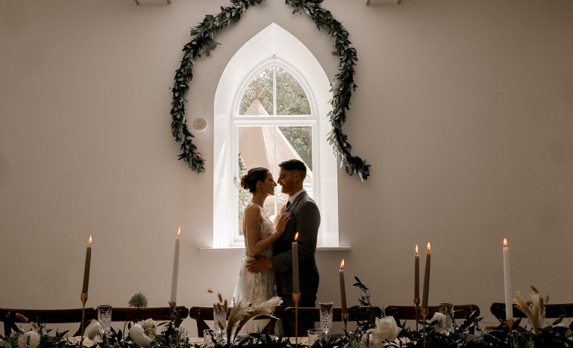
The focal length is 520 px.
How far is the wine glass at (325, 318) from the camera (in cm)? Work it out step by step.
Opposite edges: (325, 301), (327, 334)
Actual span ≈ 13.6 cm
Apparent span = √((327 − 325)² + (334 − 301)²) = 33 px
Depth = focal length × actual span ÷ apparent span = 520 × 13.6 ÷ 33 = 214.3 cm
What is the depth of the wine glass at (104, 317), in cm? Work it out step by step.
Opposite edges: (104, 304), (104, 333)
Actual span ≈ 12.3 cm
Apparent span = 333 − 304 = 29 px
Depth = focal length × actual span ÷ apparent span = 520 × 12.3 ÷ 29 = 220.6 cm
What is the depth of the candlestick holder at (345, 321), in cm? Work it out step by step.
Opposite edges: (345, 312), (345, 330)
Actual span ≈ 5.7 cm
Apparent span = 330 − 312 = 18 px
Depth = focal length × actual span ÷ apparent span = 520 × 5.7 ÷ 18 = 164.7 cm
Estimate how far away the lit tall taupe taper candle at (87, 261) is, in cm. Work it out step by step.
Opposite edges: (90, 235), (84, 293)
Actual span ≈ 17.7 cm
Apparent span = √((90 − 84)² + (293 − 235)²) = 58 px
Depth = focal length × actual span ÷ apparent span = 520 × 17.7 ÷ 58 = 158.7 cm
